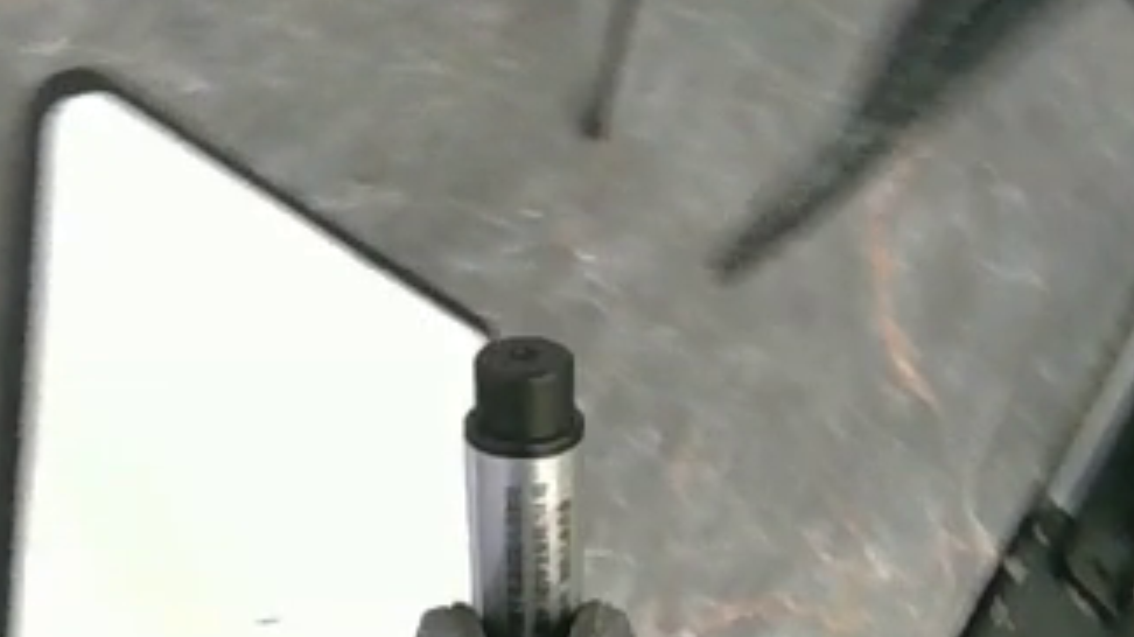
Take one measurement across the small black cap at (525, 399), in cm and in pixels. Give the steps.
True size ~ 1.0 cm
Edges: (525, 337), (525, 456)
Size in the image = 456 - 337 = 119 px
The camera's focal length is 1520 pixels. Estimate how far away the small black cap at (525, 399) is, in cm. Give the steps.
Depth = focal length * true size / size in the image = 1520 * 1.0 / 119 = 12.8 cm
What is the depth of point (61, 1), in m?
0.48
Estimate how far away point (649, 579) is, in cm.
51.3
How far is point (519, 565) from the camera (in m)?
0.13
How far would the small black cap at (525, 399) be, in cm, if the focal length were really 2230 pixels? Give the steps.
Depth = focal length * true size / size in the image = 2230 * 1.0 / 119 = 18.7 cm
